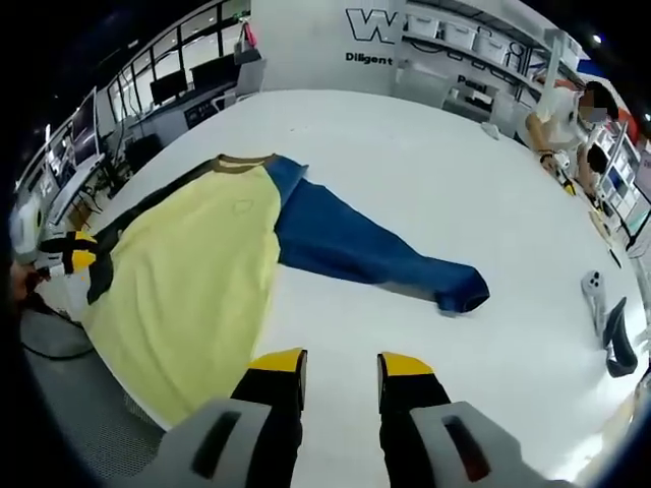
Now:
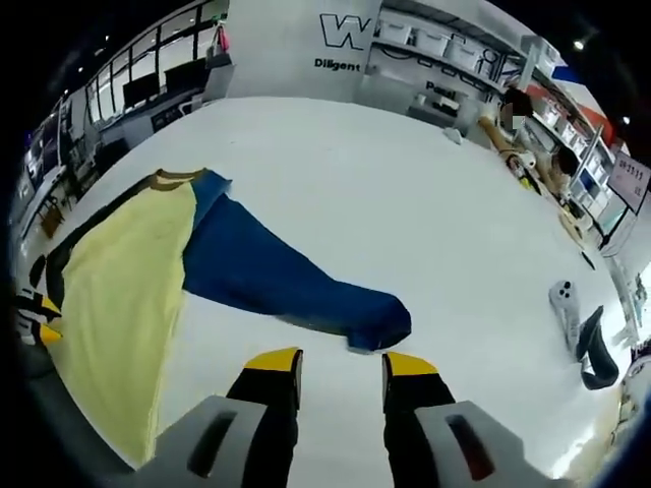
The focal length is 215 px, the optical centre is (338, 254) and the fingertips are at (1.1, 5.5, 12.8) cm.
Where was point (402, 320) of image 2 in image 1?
[481, 286]
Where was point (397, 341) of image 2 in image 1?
[478, 303]
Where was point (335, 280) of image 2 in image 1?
[423, 255]
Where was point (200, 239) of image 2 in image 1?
[288, 217]
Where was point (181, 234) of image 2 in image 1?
[270, 210]
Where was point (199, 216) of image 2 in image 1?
[285, 195]
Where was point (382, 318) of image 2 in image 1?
[466, 286]
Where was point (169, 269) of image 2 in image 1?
[262, 243]
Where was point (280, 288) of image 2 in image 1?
[379, 260]
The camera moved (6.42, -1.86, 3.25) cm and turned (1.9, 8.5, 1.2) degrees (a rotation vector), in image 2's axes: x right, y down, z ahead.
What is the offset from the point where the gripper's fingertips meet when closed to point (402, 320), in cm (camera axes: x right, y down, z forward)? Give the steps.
In image 1: (481, 286)
Lens distortion: too large to triangulate
Estimated depth ~ 17.1 cm
Right of the camera ~ 5.4 cm
Down from the camera ~ 5.6 cm
Offset = (right, down, depth) - fingertips = (5.4, 5.6, 17.1) - (1.1, 5.5, 12.8) = (4.3, 0.1, 4.3) cm
Would closing now pinch that exact spot? no
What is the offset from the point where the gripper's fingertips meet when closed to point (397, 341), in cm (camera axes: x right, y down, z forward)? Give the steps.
In image 1: (478, 303)
Lens distortion: too large to triangulate
Estimated depth ~ 16.9 cm
Right of the camera ~ 5.0 cm
Down from the camera ~ 7.4 cm
Offset = (right, down, depth) - fingertips = (5.0, 7.4, 16.9) - (1.1, 5.5, 12.8) = (3.9, 1.9, 4.1) cm
Would closing now pinch that exact spot? no
